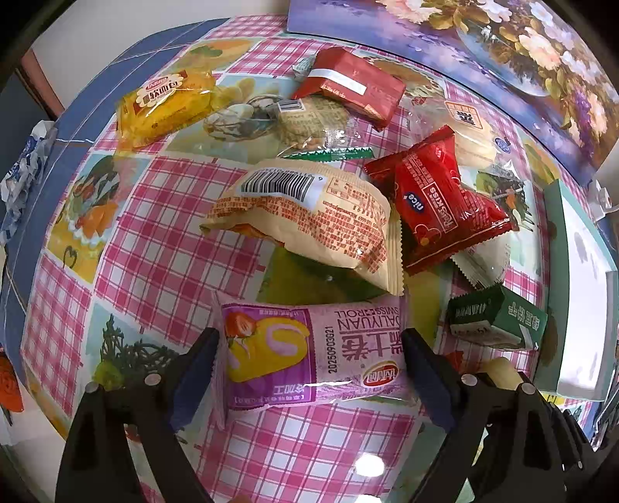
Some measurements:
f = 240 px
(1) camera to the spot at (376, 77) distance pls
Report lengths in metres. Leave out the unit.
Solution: 0.131
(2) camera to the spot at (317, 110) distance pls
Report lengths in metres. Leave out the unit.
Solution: 0.141
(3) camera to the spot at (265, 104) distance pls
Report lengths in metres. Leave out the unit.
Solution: 0.168
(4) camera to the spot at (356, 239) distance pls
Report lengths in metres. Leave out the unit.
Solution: 0.100
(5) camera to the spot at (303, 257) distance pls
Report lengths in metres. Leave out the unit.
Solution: 0.137
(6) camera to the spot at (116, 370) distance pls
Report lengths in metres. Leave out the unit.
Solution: 0.112
